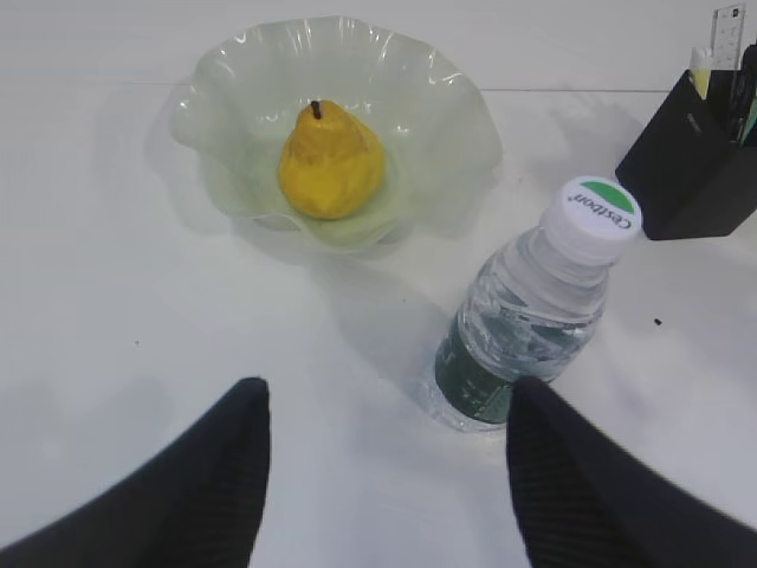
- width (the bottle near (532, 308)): 5.5 cm
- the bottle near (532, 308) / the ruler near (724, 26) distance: 28.3 cm
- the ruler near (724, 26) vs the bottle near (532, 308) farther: the ruler
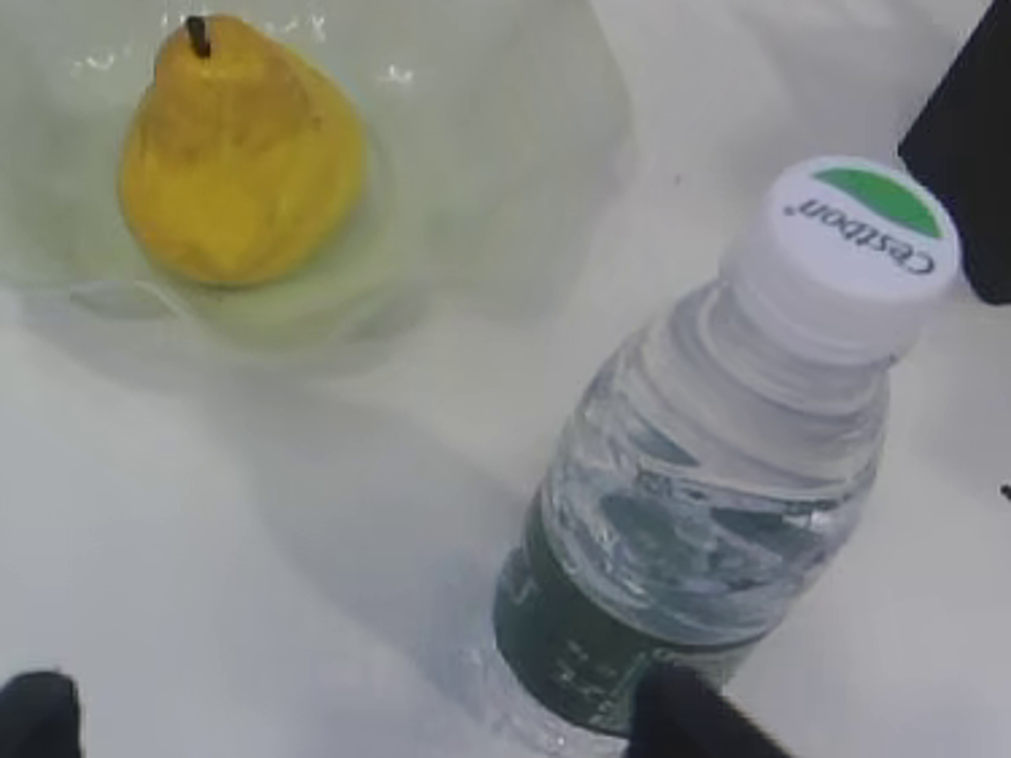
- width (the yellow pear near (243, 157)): 6.9 cm
